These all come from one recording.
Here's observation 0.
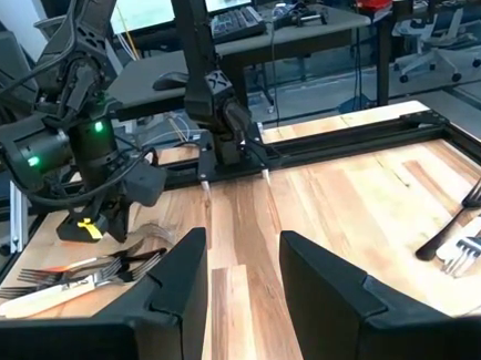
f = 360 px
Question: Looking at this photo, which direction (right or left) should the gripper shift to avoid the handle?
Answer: right

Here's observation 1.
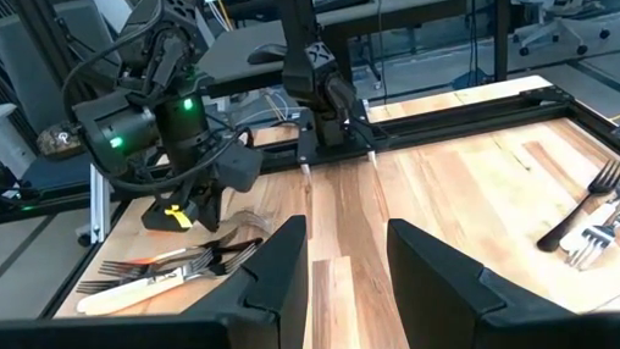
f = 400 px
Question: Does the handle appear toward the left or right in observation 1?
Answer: left

